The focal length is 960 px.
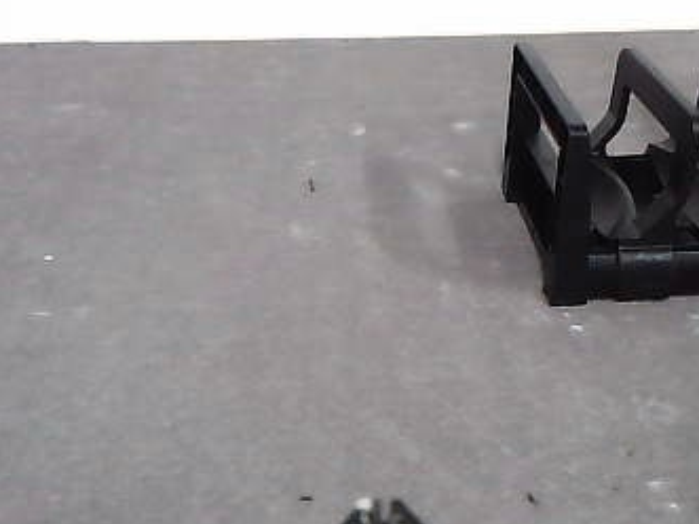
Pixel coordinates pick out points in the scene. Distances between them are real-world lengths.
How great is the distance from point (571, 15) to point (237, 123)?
1.041ft

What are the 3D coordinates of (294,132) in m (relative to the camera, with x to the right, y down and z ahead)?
(-0.033, -0.078, 0.591)

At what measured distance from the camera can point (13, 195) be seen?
51.3 centimetres

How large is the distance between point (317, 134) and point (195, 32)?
0.231 m

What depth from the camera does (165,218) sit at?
1.601ft

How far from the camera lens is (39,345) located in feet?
1.265

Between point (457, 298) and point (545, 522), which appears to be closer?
point (545, 522)

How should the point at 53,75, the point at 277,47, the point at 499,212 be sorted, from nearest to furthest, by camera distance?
the point at 499,212
the point at 53,75
the point at 277,47

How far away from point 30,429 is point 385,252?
0.184 m

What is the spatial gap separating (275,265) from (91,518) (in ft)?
0.563

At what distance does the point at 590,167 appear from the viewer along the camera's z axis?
38.0cm

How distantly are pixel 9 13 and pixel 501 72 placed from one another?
374mm

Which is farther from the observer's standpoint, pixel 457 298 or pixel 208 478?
pixel 457 298

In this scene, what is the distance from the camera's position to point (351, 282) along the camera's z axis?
1.406ft

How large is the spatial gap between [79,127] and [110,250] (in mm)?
171

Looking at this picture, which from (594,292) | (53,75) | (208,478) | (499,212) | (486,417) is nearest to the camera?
(208,478)

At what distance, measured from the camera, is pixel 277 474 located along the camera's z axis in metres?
0.315

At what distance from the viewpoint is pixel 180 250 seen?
457mm

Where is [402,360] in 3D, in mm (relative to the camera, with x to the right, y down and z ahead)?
(21, 39, 373)

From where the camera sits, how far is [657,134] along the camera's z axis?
22.80 inches

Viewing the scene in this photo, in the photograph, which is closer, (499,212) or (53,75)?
(499,212)

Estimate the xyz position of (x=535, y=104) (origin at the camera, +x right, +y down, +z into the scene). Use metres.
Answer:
(0.083, -0.070, 0.433)

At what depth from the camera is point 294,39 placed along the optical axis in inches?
30.22
